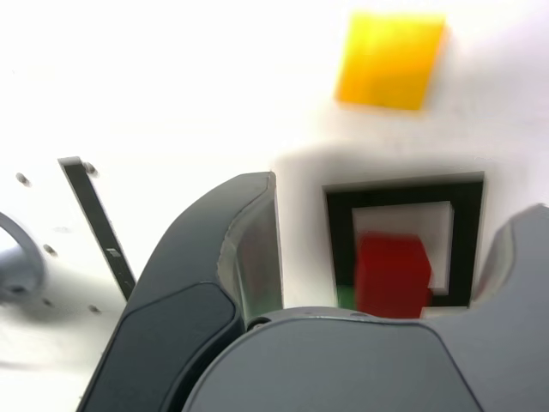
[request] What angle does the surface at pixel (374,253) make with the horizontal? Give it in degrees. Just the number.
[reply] 87
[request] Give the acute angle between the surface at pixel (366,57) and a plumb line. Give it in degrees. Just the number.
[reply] 86
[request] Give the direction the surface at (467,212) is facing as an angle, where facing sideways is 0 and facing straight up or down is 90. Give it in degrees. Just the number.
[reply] 90
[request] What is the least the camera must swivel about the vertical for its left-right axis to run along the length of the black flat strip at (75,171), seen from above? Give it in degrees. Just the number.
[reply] 78
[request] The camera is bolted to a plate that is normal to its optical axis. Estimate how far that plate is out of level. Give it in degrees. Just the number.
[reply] 28
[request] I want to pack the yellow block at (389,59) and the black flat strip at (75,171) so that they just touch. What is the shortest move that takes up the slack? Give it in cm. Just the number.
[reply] 19
